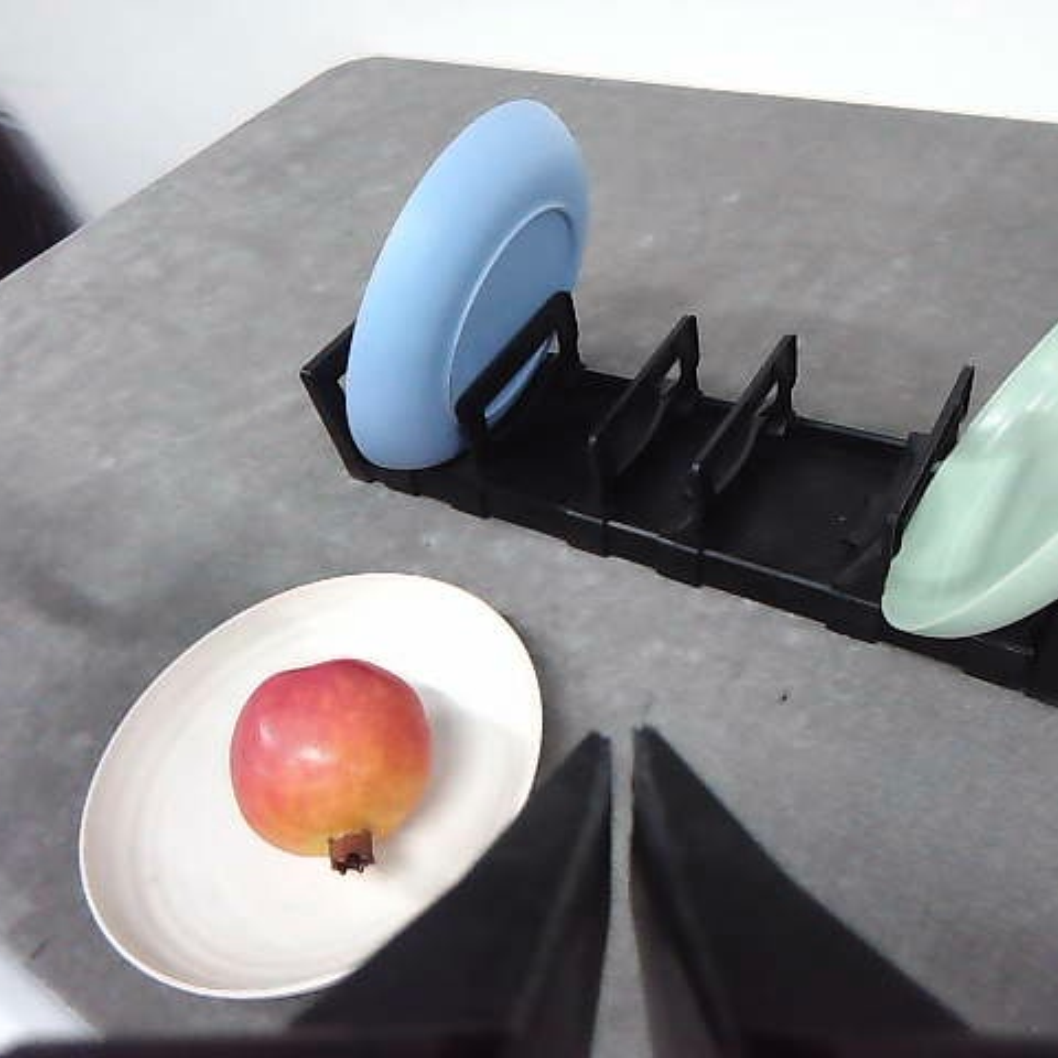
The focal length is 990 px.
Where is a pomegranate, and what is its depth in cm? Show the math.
Location: (331, 743)
Edges: (291, 852), (367, 662)
Size in the image = √((367 - 291)² + (852 - 662)²) = 205 px
Physical size ≈ 7.9 cm
Distance from the camera = focal length × physical size / size in the image = 990 × 7.9 / 205 = 38.2 cm
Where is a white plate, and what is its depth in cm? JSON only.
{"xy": [210, 909], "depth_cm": 40.8}
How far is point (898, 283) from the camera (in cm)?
63.7
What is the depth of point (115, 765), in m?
0.440
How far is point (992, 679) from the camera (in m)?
0.429
